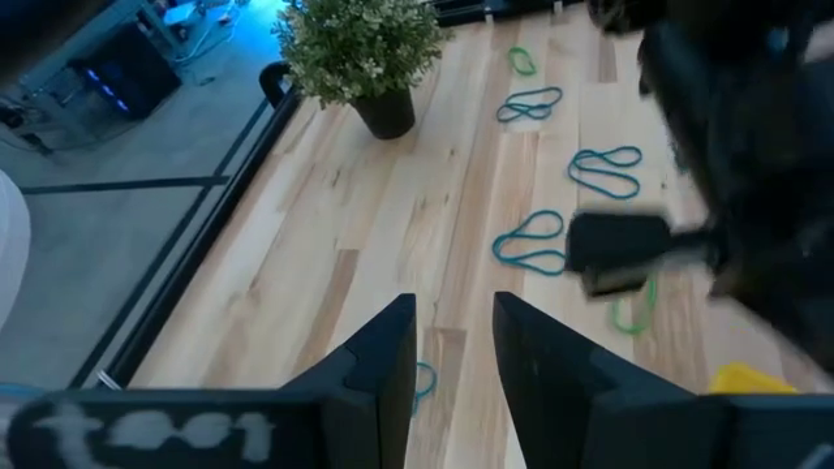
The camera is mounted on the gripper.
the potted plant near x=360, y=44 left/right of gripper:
Left.
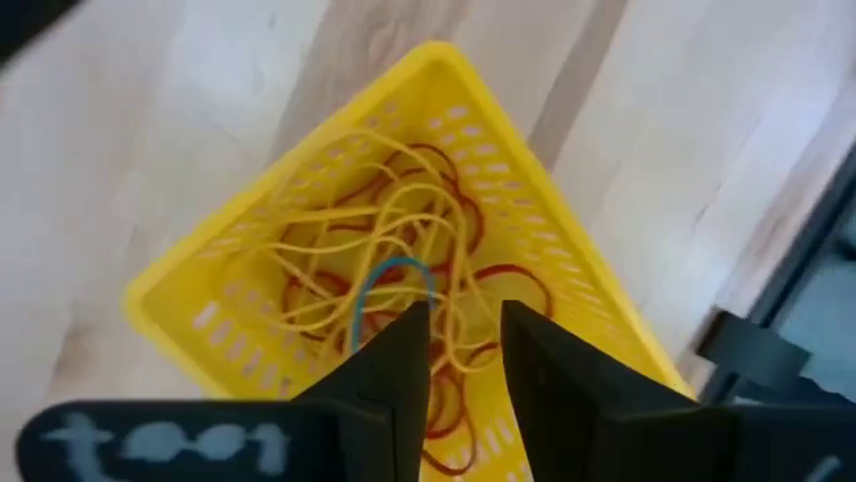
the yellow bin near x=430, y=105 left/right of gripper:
Left.
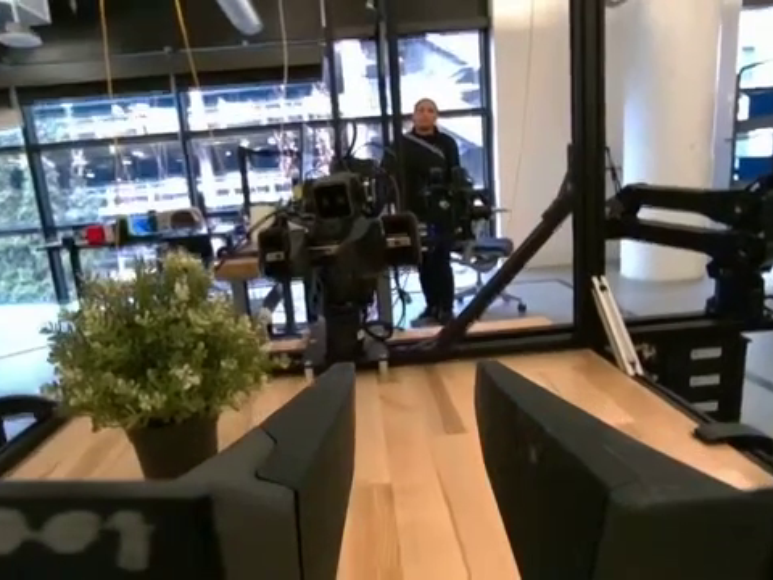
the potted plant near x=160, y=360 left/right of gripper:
Left.
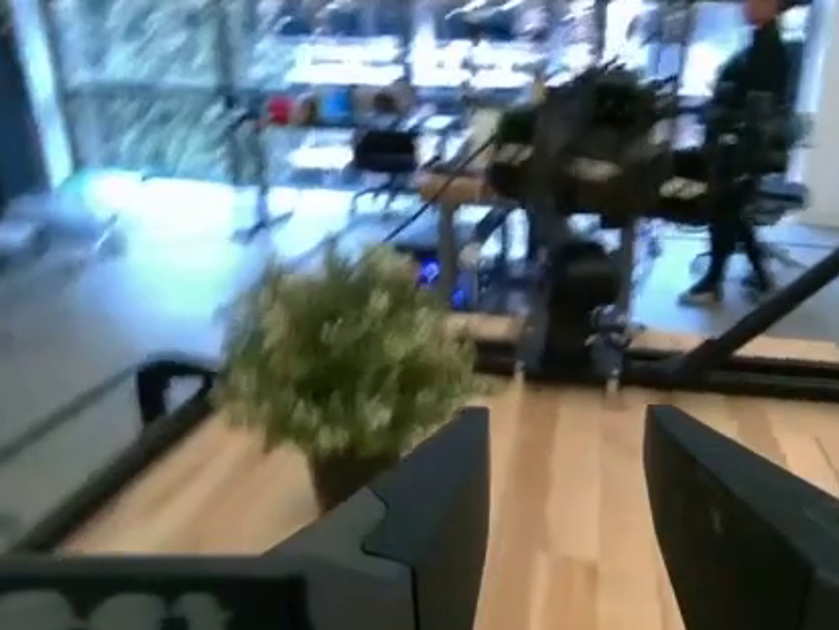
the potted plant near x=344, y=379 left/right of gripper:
Left.
